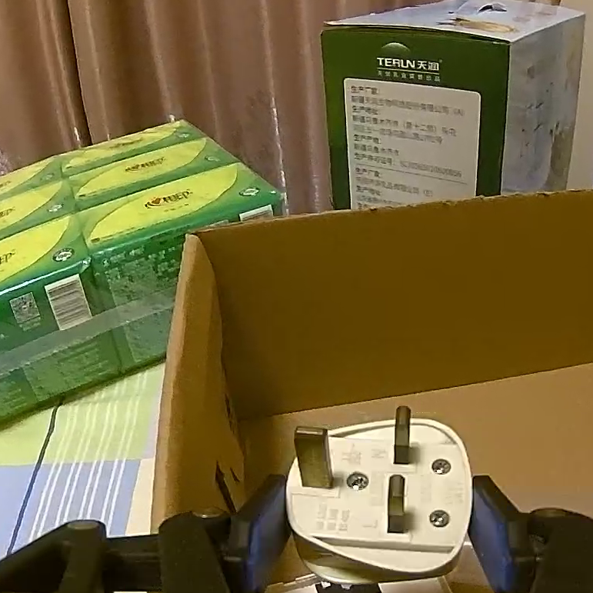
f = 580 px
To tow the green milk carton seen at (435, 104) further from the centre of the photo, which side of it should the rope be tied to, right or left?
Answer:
right
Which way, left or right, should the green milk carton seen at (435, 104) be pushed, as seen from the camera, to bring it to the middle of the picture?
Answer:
left
